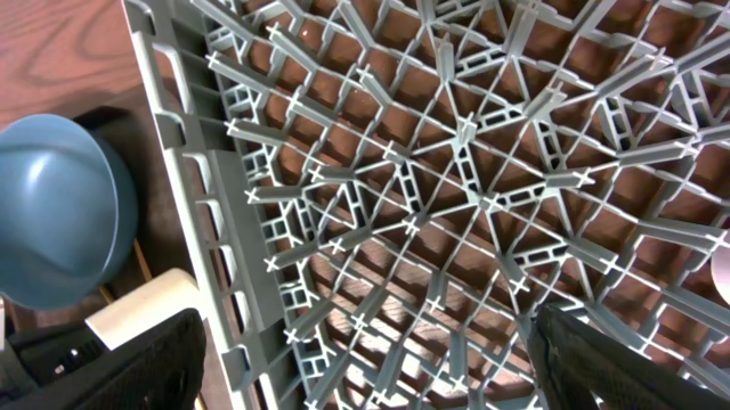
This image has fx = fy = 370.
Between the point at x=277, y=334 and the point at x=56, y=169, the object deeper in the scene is the point at x=56, y=169.
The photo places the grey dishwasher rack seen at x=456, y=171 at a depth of 31.1 cm.
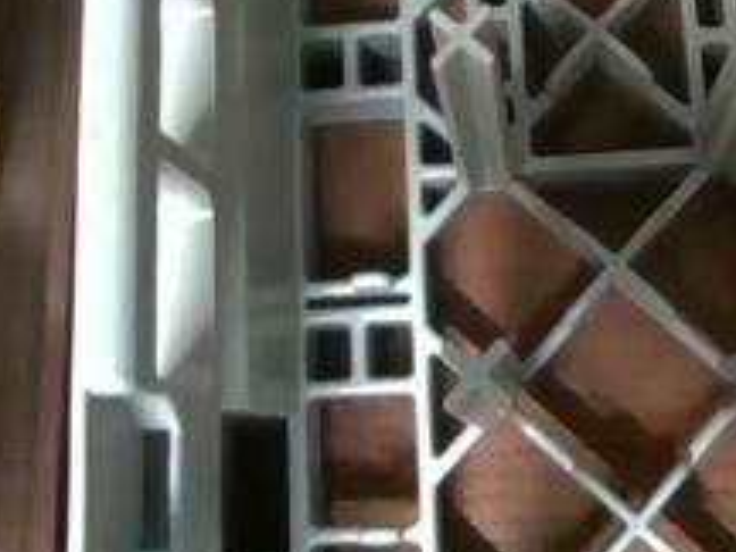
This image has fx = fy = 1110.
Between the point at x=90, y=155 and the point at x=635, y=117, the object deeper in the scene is the point at x=635, y=117.
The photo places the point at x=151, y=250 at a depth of 17.4 cm.
